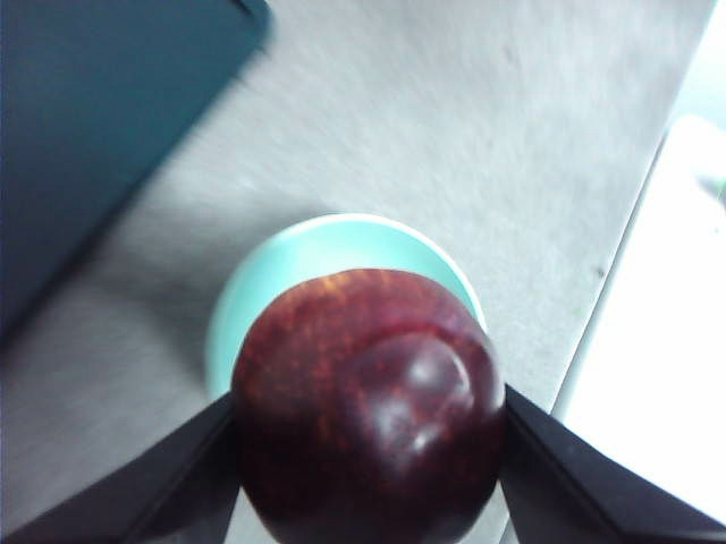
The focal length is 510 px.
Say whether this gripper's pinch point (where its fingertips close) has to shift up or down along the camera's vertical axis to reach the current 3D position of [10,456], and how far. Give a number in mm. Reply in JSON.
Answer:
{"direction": "down", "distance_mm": 51}

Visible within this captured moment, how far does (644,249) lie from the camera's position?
0.339 meters

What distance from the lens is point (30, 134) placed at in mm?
259

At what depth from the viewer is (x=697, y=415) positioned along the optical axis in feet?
1.042

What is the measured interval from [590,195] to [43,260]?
317 mm

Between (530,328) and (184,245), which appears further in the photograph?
(530,328)

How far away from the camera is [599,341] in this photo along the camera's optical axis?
315 mm

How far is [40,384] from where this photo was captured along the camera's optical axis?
236 mm

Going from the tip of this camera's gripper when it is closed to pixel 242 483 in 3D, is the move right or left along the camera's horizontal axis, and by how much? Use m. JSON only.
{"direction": "left", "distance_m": 0.027}

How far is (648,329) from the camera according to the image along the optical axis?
325mm

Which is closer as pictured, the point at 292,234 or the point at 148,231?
the point at 292,234

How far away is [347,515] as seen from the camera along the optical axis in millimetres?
87

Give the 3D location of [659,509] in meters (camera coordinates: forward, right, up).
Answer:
(0.071, 0.040, -0.033)

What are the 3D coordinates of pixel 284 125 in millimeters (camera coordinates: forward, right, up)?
(299, -51, 86)

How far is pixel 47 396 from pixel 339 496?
0.676ft

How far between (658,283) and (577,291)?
6.0 cm

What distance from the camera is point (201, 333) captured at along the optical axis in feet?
0.849

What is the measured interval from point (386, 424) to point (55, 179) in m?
0.243

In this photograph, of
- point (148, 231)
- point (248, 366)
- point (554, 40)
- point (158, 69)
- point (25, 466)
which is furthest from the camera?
point (554, 40)

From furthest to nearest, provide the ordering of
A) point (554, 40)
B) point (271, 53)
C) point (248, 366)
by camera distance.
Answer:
point (554, 40), point (271, 53), point (248, 366)

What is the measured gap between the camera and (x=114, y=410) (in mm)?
241

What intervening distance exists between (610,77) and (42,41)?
1.184ft

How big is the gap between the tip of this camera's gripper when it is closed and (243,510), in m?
0.158

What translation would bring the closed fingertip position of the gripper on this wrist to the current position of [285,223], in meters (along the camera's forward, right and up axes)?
(0.161, -0.049, 0.057)

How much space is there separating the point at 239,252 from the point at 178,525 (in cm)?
20.0

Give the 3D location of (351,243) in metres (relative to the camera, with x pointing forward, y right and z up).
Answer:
(0.249, -0.010, 0.014)

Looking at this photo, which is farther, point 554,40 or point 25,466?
point 554,40
